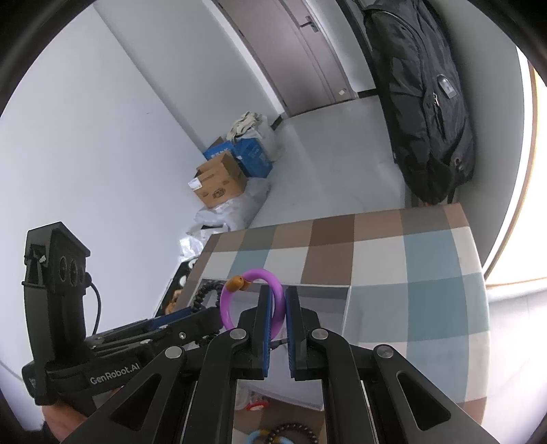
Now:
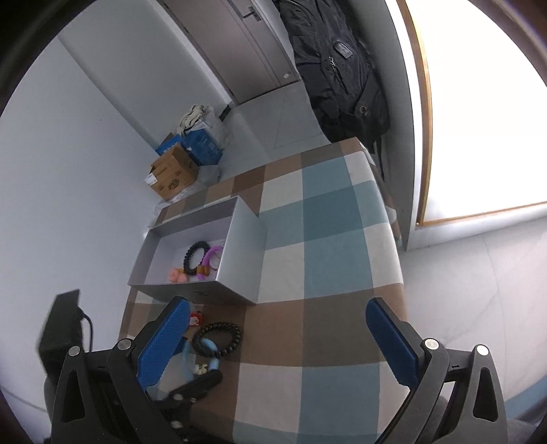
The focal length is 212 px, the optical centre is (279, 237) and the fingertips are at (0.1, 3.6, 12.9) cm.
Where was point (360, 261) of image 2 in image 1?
[460, 373]
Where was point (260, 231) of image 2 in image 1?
[356, 317]
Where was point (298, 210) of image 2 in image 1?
[401, 297]
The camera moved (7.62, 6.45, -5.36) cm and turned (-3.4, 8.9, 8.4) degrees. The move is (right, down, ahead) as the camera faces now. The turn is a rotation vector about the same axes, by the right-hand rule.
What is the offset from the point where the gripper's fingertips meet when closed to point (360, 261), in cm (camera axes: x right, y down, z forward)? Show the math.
In image 1: (460, 373)
Lens distortion: too large to triangulate
Depth ≈ 18.2 cm
Right of the camera ≈ 7.5 cm
Down from the camera ≈ 2.2 cm
Offset = (right, down, depth) - fingertips = (7.5, 2.2, 18.2) - (0.1, 3.6, 12.9) = (7.4, -1.4, 5.3) cm
Would the fingertips close on that exact spot? no
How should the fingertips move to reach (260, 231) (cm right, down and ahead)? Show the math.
In image 1: (356, 317)
Lens distortion: too large to triangulate
Depth ≈ 24.2 cm
Right of the camera = (x - centre x) * depth / focal length = (260 - 279) * 24.2 / 212 = -2.2 cm
Down from the camera = (y - centre y) * depth / focal length = (231 - 237) * 24.2 / 212 = -0.7 cm
Offset = (right, down, depth) - fingertips = (-2.2, -0.7, 24.2) - (0.1, 3.6, 12.9) = (-2.3, -4.3, 11.3) cm
Would the fingertips close on that exact spot? no
